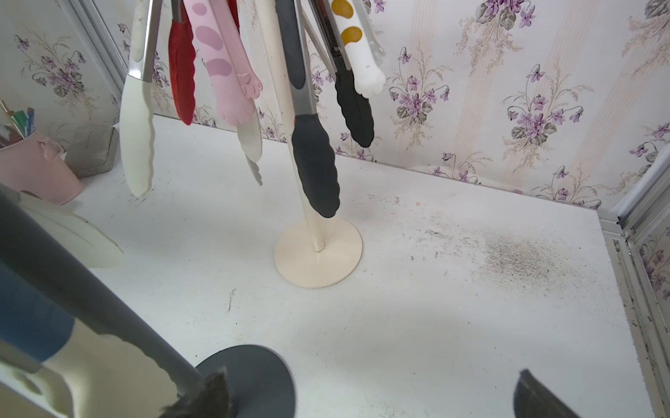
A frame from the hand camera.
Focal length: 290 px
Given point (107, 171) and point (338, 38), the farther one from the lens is point (107, 171).
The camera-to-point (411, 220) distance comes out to 49.7 cm.
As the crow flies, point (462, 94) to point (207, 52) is 45.1 cm.
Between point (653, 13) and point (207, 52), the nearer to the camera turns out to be point (207, 52).
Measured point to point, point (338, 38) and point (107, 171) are 62.3 cm apart.
